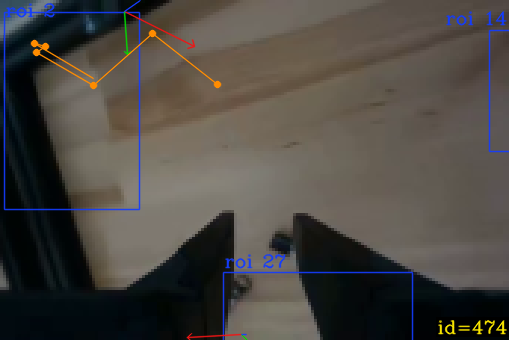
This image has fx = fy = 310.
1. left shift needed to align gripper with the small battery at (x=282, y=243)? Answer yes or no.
no
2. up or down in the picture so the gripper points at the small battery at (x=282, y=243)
Down, as the camera sees it.
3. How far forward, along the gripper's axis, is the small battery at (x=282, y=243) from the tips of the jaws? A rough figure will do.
Estimated 5 centimeters.
